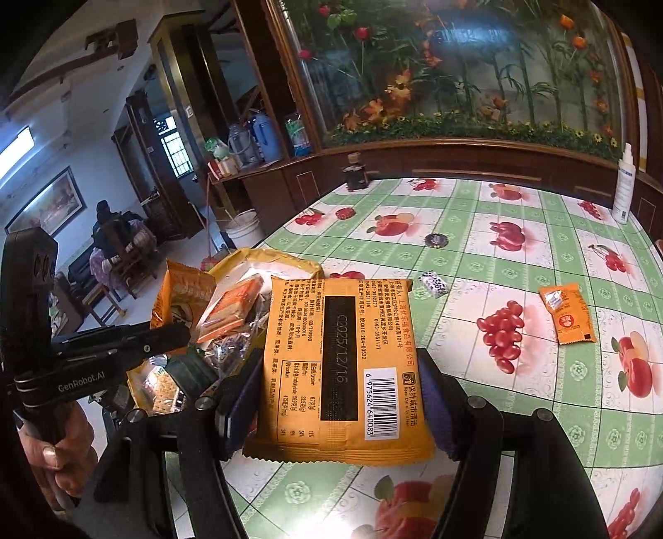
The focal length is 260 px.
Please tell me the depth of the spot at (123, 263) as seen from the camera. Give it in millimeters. 2235 millimeters or so.
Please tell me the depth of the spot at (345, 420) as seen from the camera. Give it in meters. About 0.089 meters from the camera.
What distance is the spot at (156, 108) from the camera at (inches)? 117.5 inches, roughly.
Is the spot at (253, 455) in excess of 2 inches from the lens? yes
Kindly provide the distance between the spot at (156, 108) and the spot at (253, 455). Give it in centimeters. About 565.4 centimeters.
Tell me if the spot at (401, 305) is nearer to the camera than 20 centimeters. yes
